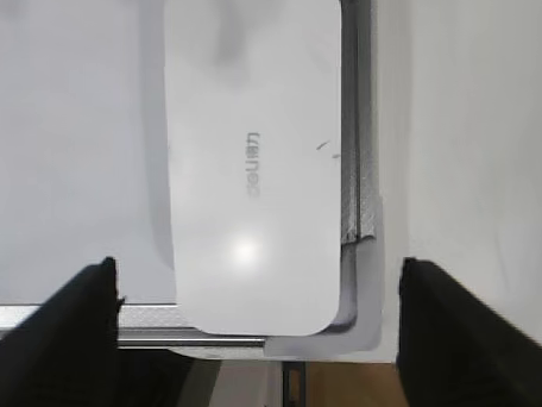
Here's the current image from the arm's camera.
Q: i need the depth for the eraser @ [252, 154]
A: Roughly 208 millimeters from the viewpoint.
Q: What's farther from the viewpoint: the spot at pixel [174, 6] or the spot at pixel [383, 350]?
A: The spot at pixel [383, 350] is the farther one.
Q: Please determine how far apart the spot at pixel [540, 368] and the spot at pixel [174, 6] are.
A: It comes to 170 millimeters.
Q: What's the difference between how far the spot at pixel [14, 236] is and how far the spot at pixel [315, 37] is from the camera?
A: About 53 millimeters.
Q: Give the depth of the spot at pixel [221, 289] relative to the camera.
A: That's 222 millimeters.
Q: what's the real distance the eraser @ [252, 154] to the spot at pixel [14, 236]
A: It's about 120 millimeters.
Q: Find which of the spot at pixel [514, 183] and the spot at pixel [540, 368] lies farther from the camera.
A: I'd go with the spot at pixel [514, 183].
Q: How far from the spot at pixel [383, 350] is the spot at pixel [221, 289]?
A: I'd say 88 millimeters.
